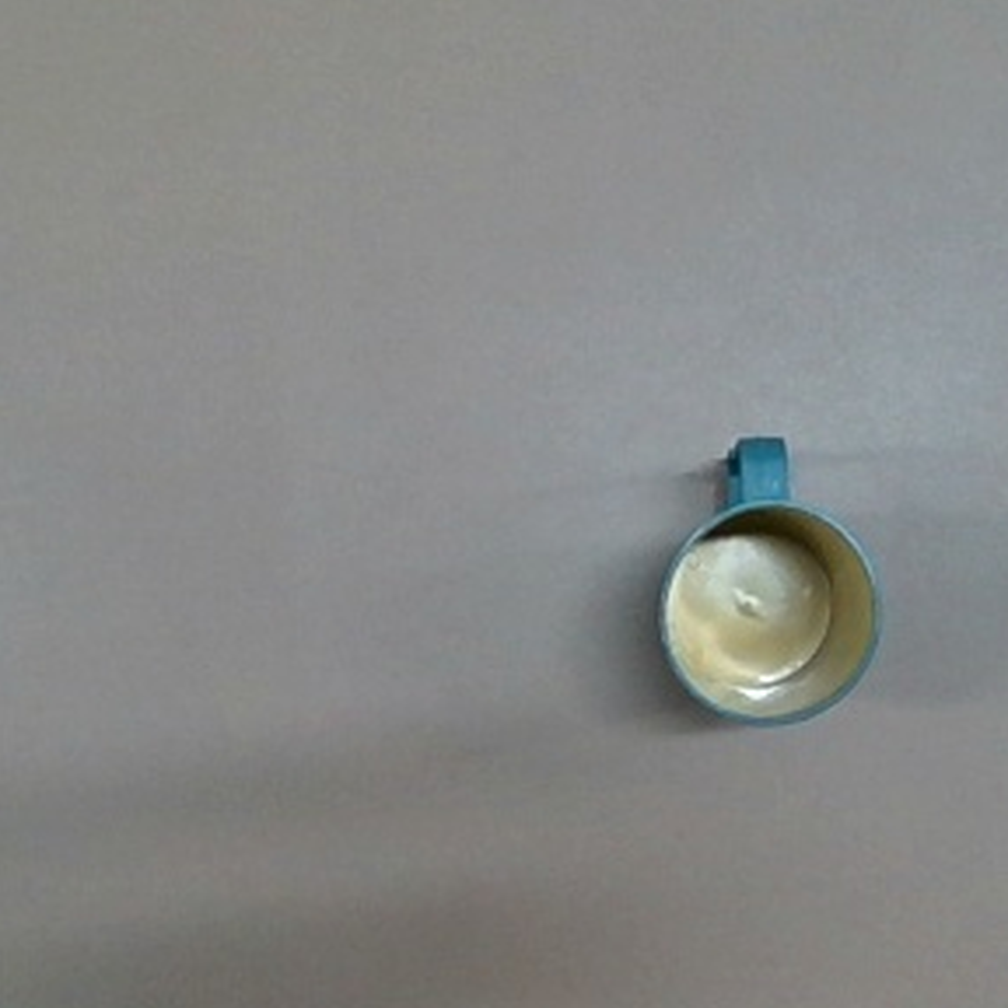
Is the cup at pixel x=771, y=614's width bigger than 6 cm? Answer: Yes.
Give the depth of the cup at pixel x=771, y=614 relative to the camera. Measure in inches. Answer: 23.1 in.
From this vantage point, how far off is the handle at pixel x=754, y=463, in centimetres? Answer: 53.6 cm.
